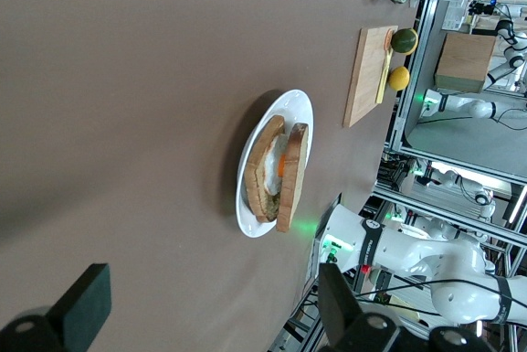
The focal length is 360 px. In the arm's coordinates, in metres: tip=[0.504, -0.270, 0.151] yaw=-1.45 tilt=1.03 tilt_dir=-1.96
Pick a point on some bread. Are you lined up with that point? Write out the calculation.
Bread: at (296, 153)
Spot straight below the gripper: (36, 167)
Gap right in the picture ≈ 0.277 m
Gap up in the picture ≈ -0.112 m (measured parallel to the ground, though from here the point appears above the landing spot)
Picture right, in the arm's axes = (cos(yaw), sin(yaw)) = (cos(-1.45), sin(-1.45)) = (0.121, -0.993)
Picture up, in the arm's axes = (-sin(yaw), cos(yaw)) = (0.993, 0.121)
Move = gap right × picture right + gap up × picture up = 0.277 × (0.121, -0.993) + (-0.112) × (0.993, 0.121) = (-0.078, -0.289) m
Target = tip + move = (0.504, -0.270) + (-0.078, -0.289) = (0.426, -0.559) m
Length of the move = √((-0.078)² + (-0.289)²) = 0.299 m
Lined up (within 0.02 m)? 0.299 ≥ 0.02, so no
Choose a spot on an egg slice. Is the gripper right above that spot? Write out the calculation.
Egg slice: at (276, 151)
Spot straight below the gripper: (36, 167)
Gap right in the picture ≈ 0.287 m
Gap up in the picture ≈ -0.126 m (measured parallel to the ground, though from here the point appears above the landing spot)
Picture right, in the arm's axes = (cos(yaw), sin(yaw)) = (cos(-1.45), sin(-1.45)) = (0.121, -0.993)
Picture up, in the arm's axes = (-sin(yaw), cos(yaw)) = (0.993, 0.121)
Move = gap right × picture right + gap up × picture up = 0.287 × (0.121, -0.993) + (-0.126) × (0.993, 0.121) = (-0.090, -0.300) m
Target = tip + move = (0.504, -0.270) + (-0.090, -0.300) = (0.414, -0.570) m
Length of the move = √((-0.090)² + (-0.300)²) = 0.313 m
Lined up (within 0.02 m)? 0.313 ≥ 0.02, so no
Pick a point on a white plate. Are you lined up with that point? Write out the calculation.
White plate: at (292, 105)
Spot straight below the gripper: (36, 167)
Gap right in the picture ≈ 0.348 m
Gap up in the picture ≈ -0.084 m (measured parallel to the ground, though from here the point appears above the landing spot)
Picture right, in the arm's axes = (cos(yaw), sin(yaw)) = (cos(-1.45), sin(-1.45)) = (0.121, -0.993)
Picture up, in the arm's axes = (-sin(yaw), cos(yaw)) = (0.993, 0.121)
Move = gap right × picture right + gap up × picture up = 0.348 × (0.121, -0.993) + (-0.084) × (0.993, 0.121) = (-0.041, -0.356) m
Target = tip + move = (0.504, -0.270) + (-0.041, -0.356) = (0.463, -0.626) m
Length of the move = √((-0.041)² + (-0.356)²) = 0.358 m
Lined up (within 0.02 m)? 0.358 ≥ 0.02, so no
